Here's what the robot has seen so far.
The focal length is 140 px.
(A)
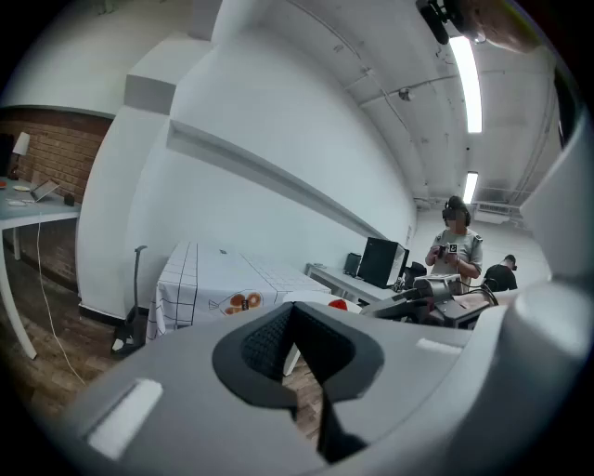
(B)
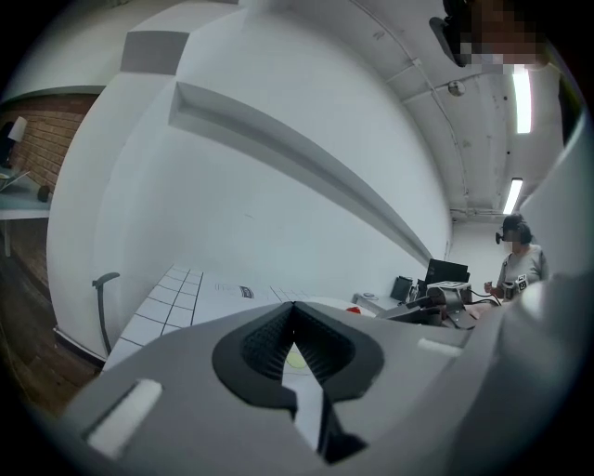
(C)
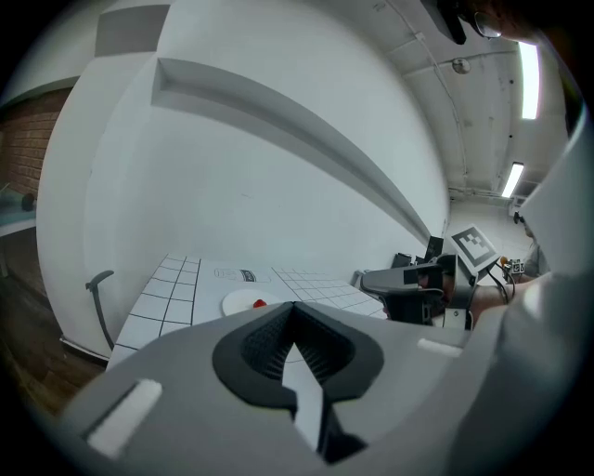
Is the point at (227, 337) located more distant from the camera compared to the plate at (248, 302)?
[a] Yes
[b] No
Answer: b
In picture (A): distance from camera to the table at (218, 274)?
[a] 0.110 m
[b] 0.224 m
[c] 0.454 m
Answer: c
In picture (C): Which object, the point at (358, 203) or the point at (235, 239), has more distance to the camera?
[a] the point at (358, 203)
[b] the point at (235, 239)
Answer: a
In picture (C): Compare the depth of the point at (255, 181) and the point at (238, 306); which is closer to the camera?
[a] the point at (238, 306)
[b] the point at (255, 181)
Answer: a
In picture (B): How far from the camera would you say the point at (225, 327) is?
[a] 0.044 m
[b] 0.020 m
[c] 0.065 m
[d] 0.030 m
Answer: c
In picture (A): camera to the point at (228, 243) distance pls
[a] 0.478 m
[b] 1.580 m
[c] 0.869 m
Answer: c
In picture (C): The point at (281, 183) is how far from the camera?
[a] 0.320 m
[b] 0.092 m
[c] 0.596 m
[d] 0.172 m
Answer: c
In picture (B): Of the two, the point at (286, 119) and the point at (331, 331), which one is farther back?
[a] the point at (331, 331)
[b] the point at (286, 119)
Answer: b
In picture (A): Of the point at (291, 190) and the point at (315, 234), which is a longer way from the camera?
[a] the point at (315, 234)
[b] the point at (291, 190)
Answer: a
